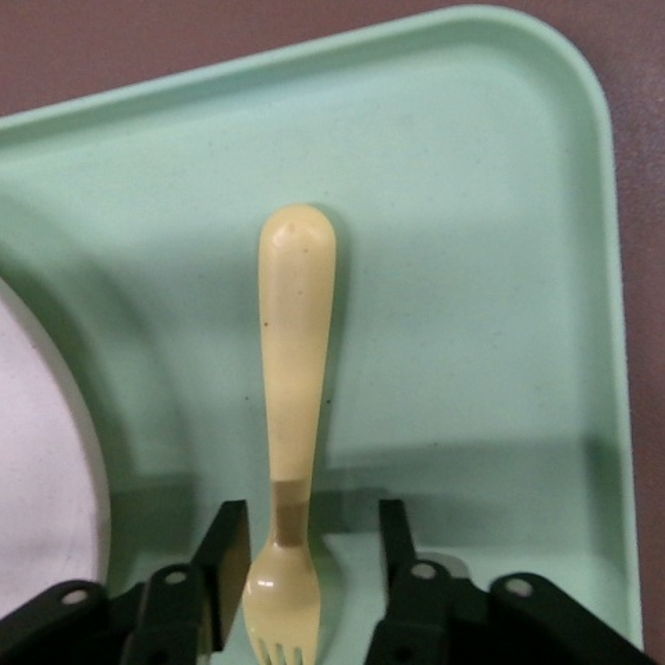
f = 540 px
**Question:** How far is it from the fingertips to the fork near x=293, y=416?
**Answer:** Roughly 4.1 cm

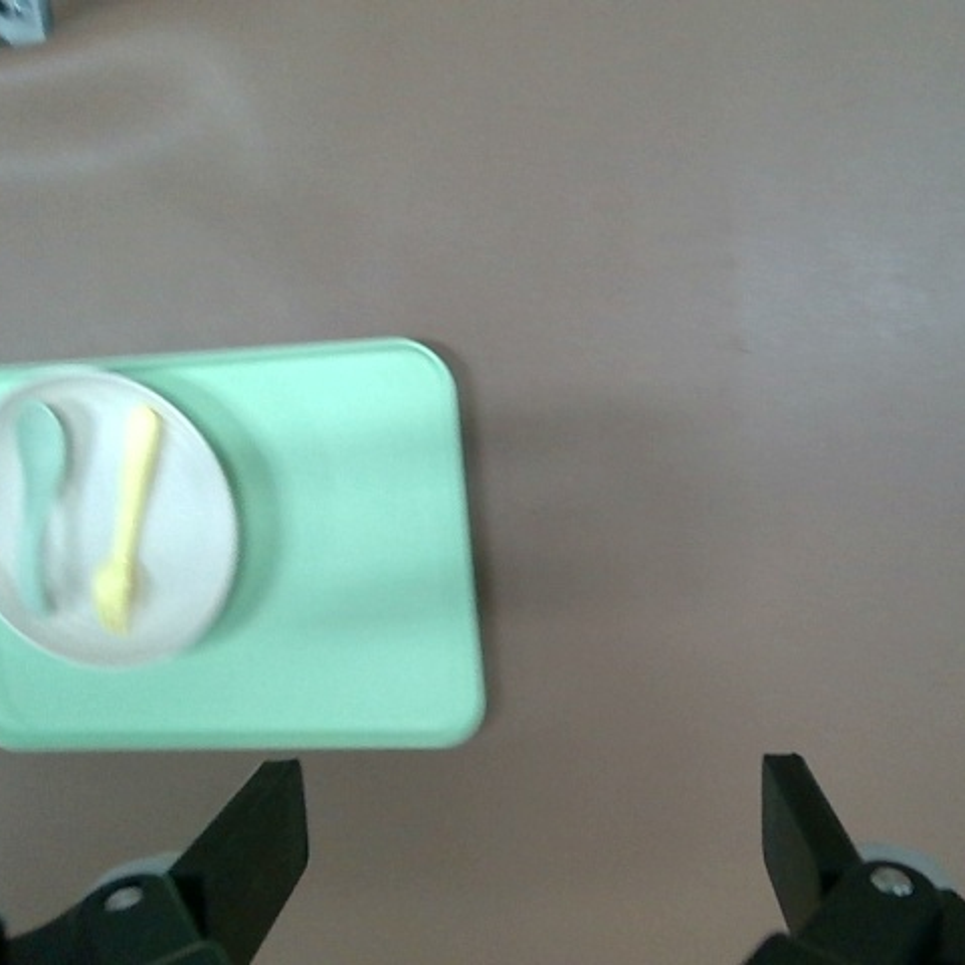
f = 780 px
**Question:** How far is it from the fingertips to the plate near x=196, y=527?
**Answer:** Roughly 42.8 cm

